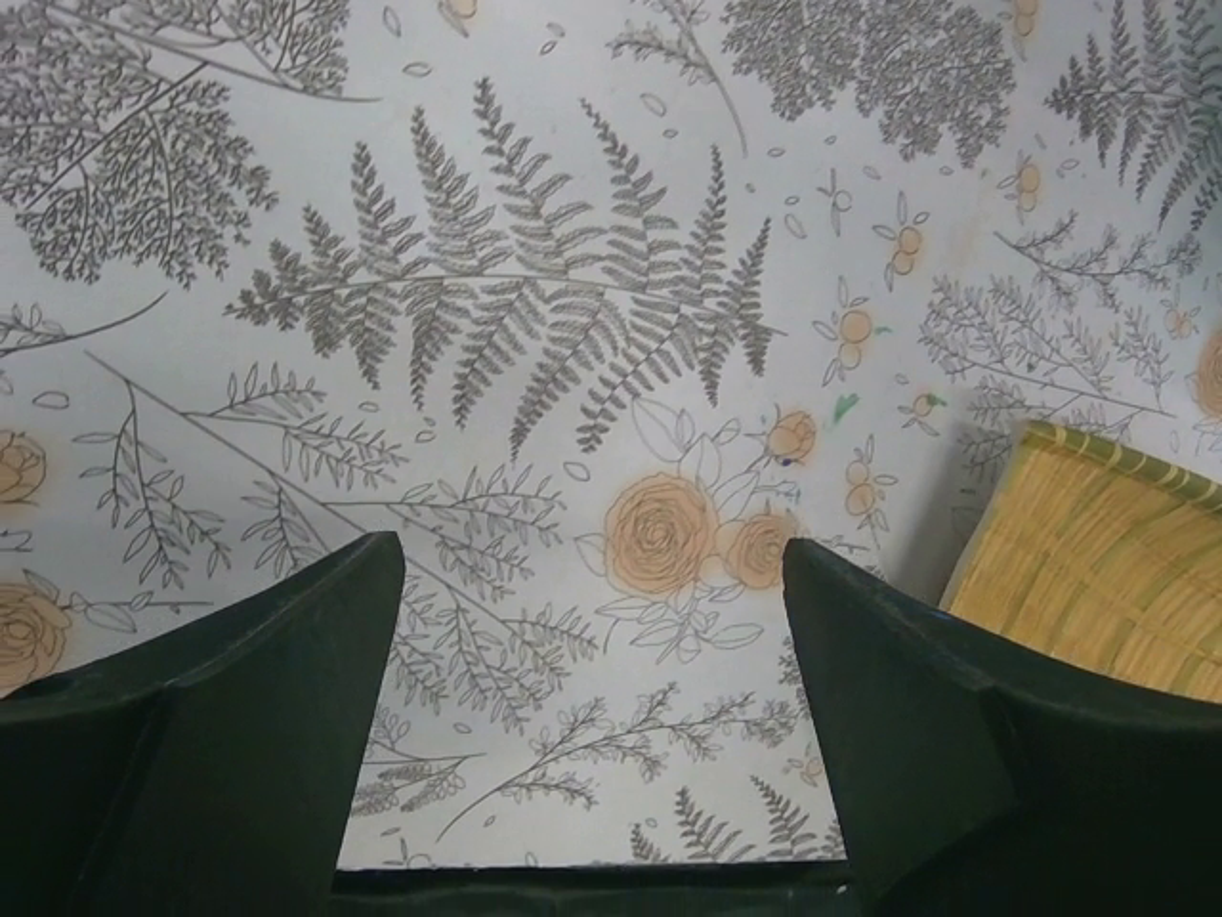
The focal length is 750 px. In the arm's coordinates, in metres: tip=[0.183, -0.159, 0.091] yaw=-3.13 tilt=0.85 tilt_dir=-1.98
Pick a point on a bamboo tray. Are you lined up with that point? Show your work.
Bamboo tray: at (1108, 554)
Spot straight below the gripper: (485, 499)
Gap right in the picture ≈ 0.253 m
Gap up in the picture ≈ -0.037 m
Picture right, in the arm's axes = (cos(yaw), sin(yaw)) = (cos(-3.13), sin(-3.13)) = (-1.000, -0.012)
Picture up, in the arm's axes = (-sin(yaw), cos(yaw)) = (0.012, -1.000)
Move = gap right × picture right + gap up × picture up = 0.253 × (-1.000, -0.012) + (-0.037) × (0.012, -1.000) = (-0.253, 0.034) m
New position = tip + move = (0.183, -0.159) + (-0.253, 0.034) = (-0.070, -0.125) m
Distance to move = √((-0.253)² + 0.034²) = 0.255 m
Lined up (within 0.02 m)? 0.255 ≥ 0.02, so no
